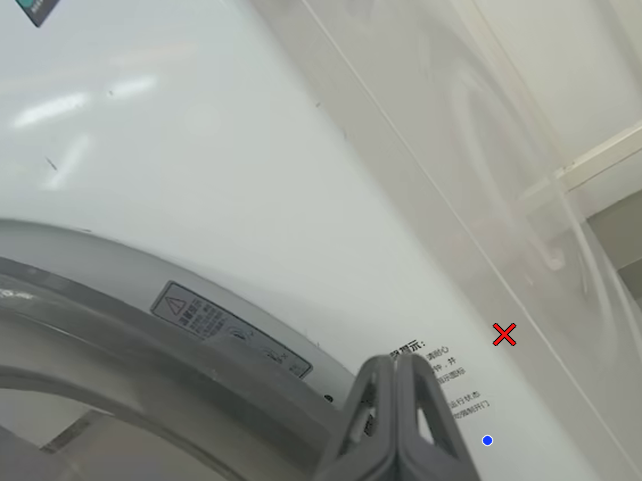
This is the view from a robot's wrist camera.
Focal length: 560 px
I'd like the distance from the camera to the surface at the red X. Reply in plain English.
Looking through the camera, the surface at the red X is about 8.3 in away.
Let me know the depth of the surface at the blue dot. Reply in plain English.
The camera depth at the surface at the blue dot is 8.3 in.
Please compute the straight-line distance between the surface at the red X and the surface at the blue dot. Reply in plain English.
A string stretched from the surface at the red X to the surface at the blue dot would measure 1.7 in.
